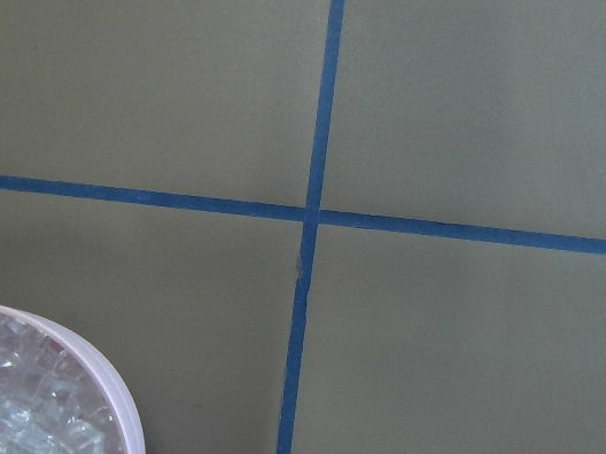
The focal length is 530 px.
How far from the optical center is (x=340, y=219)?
37.3 centimetres

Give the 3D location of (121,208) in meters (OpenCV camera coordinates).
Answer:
(-0.131, -0.014, 0.382)

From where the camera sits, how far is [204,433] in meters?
0.36

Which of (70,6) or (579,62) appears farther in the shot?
(70,6)

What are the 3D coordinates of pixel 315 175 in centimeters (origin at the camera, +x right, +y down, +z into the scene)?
(0.9, -3.6, 37.6)

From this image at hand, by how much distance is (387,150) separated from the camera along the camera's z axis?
0.38 m

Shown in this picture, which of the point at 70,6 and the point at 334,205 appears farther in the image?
the point at 70,6

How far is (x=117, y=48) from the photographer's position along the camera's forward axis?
15.50 inches

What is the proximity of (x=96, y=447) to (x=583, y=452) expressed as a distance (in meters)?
0.31

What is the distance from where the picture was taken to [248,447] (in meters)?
0.36

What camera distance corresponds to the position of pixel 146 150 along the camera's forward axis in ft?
1.26

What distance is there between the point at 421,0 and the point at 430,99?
74 millimetres

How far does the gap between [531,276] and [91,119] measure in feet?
1.09

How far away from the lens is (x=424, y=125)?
0.38 metres

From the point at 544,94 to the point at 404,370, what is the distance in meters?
0.22

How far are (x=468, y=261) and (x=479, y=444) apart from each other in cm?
12.2

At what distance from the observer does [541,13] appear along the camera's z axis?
1.239 ft

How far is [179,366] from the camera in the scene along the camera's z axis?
0.37 metres

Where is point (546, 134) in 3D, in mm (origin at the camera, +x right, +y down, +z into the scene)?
(170, -64, 370)

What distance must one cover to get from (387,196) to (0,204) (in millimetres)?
280
